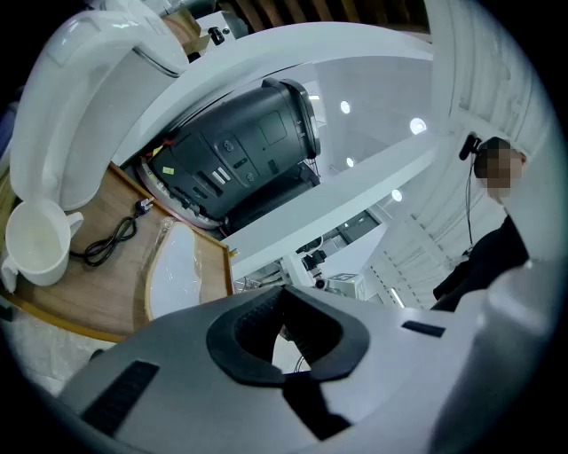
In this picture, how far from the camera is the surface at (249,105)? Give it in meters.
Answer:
~0.52 m
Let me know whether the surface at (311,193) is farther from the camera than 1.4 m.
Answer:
no
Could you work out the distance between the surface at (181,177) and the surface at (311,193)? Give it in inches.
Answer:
~31 in
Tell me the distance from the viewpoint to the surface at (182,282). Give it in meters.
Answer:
~0.21 m
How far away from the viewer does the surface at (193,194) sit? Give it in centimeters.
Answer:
~70 cm
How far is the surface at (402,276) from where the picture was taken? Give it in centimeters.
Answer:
~262 cm
